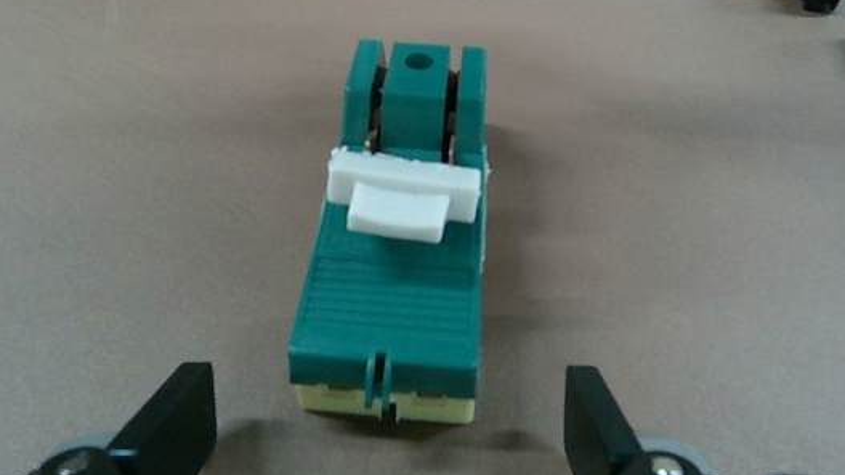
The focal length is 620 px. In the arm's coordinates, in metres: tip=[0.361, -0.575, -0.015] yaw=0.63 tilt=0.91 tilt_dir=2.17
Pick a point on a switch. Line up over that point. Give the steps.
Switch: pixel (393, 275)
Spot straight below the gripper: (389, 402)
Error right in the picture ≈ 0.001 m
Error up in the picture ≈ 0.015 m
Picture right, in the arm's axes = (cos(yaw), sin(yaw)) = (cos(0.63), sin(0.63)) = (0.808, 0.589)
Picture up, in the arm's axes = (-sin(yaw), cos(yaw)) = (-0.589, 0.808)
Move = error right × picture right + error up × picture up = 0.001 × (0.808, 0.589) + 0.015 × (-0.589, 0.808) = (-0.008, 0.013) m
New position = tip + move = (0.361, -0.575) + (-0.008, 0.013) = (0.353, -0.562) m
Distance to move = √((-0.008)² + 0.013²) = 0.015 m
Already lined up (within 0.02 m)? 0.015 < 0.02, so yes
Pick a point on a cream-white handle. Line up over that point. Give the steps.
Cream-white handle: pixel (400, 194)
Spot straight below the gripper: (389, 402)
Error right in the picture ≈ 0.003 m
Error up in the picture ≈ 0.028 m
Picture right, in the arm's axes = (cos(yaw), sin(yaw)) = (cos(0.63), sin(0.63)) = (0.808, 0.589)
Picture up, in the arm's axes = (-sin(yaw), cos(yaw)) = (-0.589, 0.808)
Move = error right × picture right + error up × picture up = 0.003 × (0.808, 0.589) + 0.028 × (-0.589, 0.808) = (-0.014, 0.024) m
New position = tip + move = (0.361, -0.575) + (-0.014, 0.024) = (0.347, -0.551) m
Distance to move = √((-0.014)² + 0.024²) = 0.028 m
Already lined up (within 0.02 m)? 0.028 ≥ 0.02, so no
